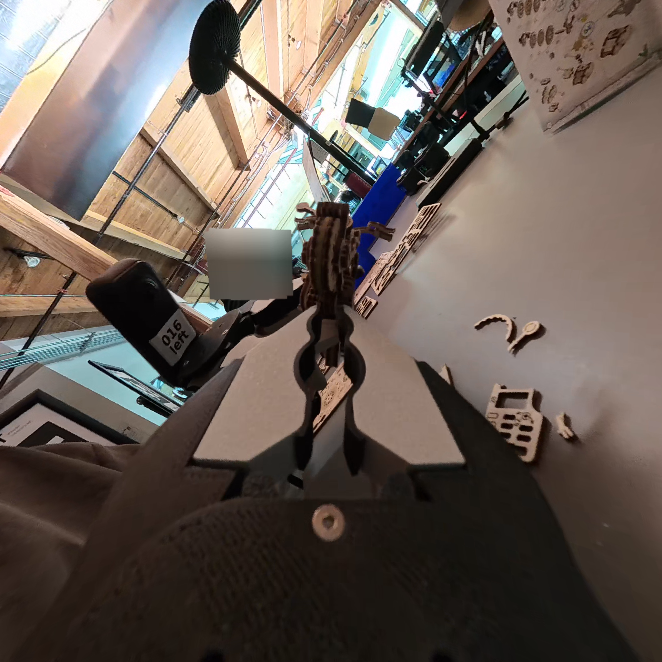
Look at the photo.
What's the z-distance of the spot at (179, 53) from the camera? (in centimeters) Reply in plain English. It's roughly 197.2 centimeters from the lens.
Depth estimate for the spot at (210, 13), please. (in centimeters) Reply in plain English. Around 131.0 centimeters.
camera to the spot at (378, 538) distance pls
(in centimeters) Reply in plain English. Its depth is about 4.8 centimeters.
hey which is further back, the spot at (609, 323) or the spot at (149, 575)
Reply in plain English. My answer is the spot at (609, 323).
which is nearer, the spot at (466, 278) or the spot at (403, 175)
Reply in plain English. It looks like the spot at (466, 278) is nearer.
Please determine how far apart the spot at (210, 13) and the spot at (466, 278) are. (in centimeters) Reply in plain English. My estimate is 192.4 centimeters.
